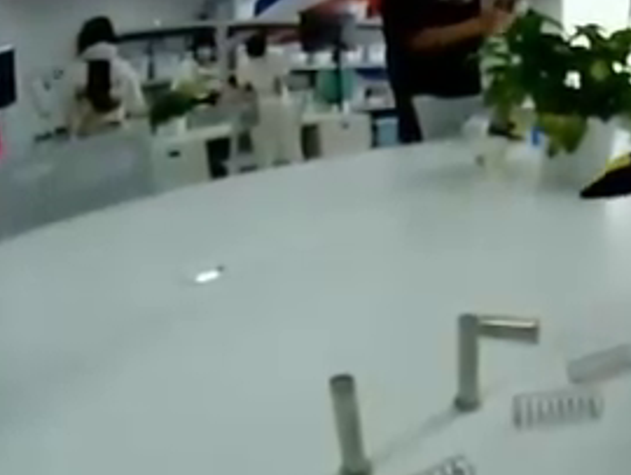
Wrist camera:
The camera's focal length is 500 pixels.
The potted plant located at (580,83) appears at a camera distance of 722 millimeters.
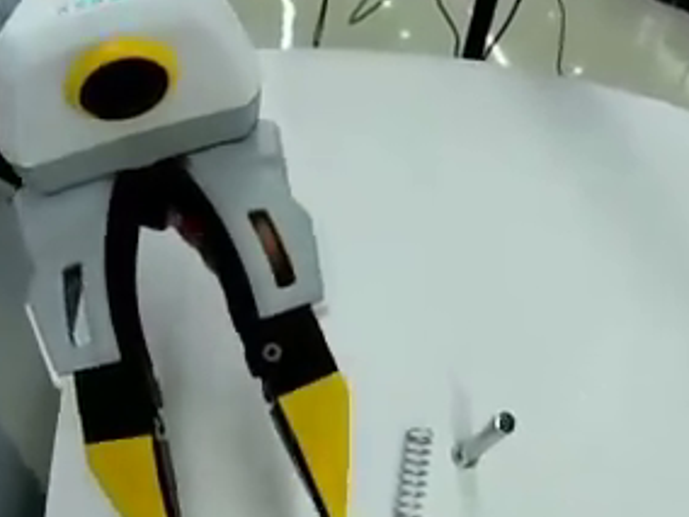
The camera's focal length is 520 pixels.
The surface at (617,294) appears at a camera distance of 368 millimeters.
